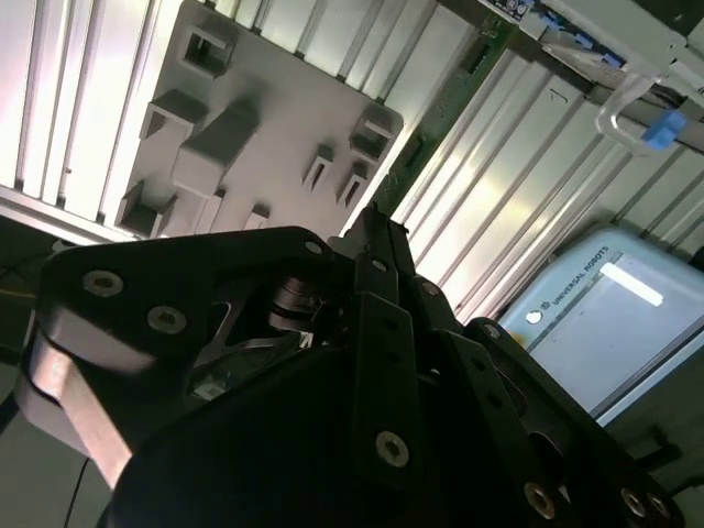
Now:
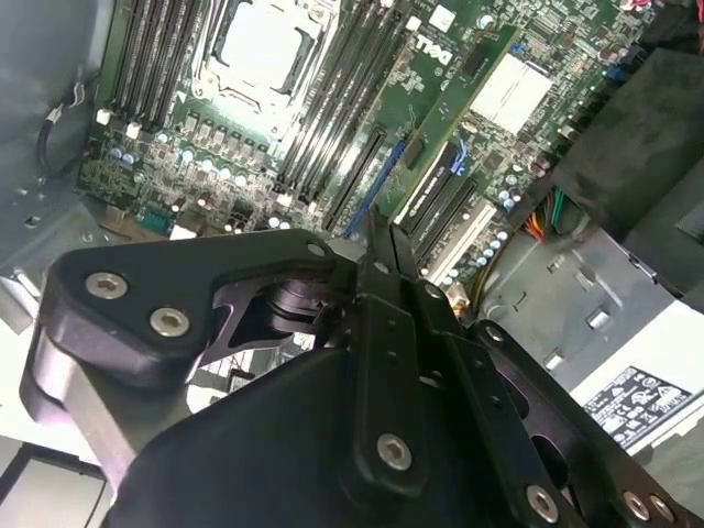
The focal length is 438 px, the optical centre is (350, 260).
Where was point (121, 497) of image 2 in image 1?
on the gripper
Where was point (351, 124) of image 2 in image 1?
out of view
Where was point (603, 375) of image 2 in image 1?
out of view
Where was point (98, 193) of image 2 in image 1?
out of view
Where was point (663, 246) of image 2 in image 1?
out of view
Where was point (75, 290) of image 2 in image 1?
on the gripper
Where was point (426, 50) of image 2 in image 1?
out of view
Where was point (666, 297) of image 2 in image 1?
out of view
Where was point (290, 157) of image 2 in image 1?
out of view
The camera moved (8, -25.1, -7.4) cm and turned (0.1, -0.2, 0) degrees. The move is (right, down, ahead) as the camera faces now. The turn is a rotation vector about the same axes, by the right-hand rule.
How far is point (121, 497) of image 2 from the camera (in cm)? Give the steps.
Match in image 1: it moves with the camera, so can't triangulate
Depth ≈ 5.2 cm
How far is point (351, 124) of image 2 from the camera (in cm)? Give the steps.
Match in image 1: out of view, so can't triangulate
Depth ≈ 31.1 cm
